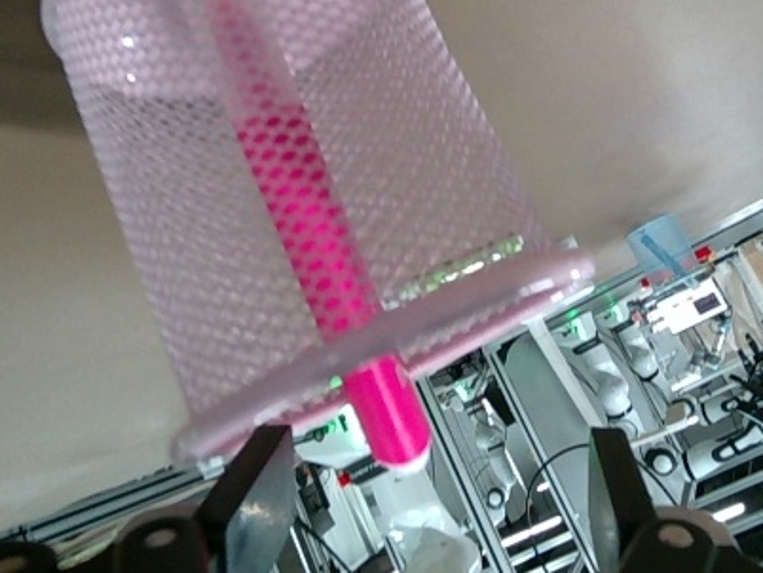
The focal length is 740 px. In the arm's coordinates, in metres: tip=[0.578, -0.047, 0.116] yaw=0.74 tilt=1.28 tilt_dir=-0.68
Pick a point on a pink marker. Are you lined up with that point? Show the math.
Pink marker: at (274, 126)
Where the gripper would land, going straight down: (394, 358)
Error right in the image ≈ 0.004 m
Error up in the image ≈ 0.053 m
Image right, in the arm's axes = (cos(yaw), sin(yaw)) = (cos(0.74), sin(0.74)) = (0.738, 0.674)
Image up, in the arm's axes = (-sin(yaw), cos(yaw)) = (-0.674, 0.738)
Move = error right × image right + error up × image up = 0.004 × (0.738, 0.674) + 0.053 × (-0.674, 0.738) = (-0.033, 0.042) m
Goal = tip + move = (0.578, -0.047) + (-0.033, 0.042) = (0.545, -0.005) m
Distance to move = √((-0.033)² + 0.042²) = 0.053 m
Lined up (within 0.02 m)? 0.053 ≥ 0.02, so no
